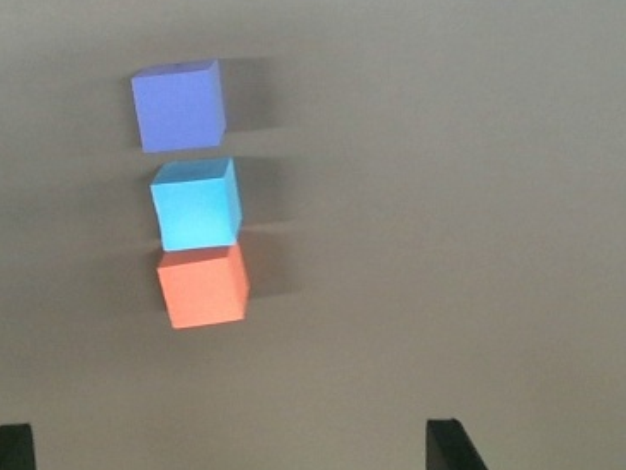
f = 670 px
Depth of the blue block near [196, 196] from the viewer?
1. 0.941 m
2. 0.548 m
2
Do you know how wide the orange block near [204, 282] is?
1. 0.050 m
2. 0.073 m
2
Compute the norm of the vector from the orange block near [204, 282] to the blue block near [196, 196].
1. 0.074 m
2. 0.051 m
1
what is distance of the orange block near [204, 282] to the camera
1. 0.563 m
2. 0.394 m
1
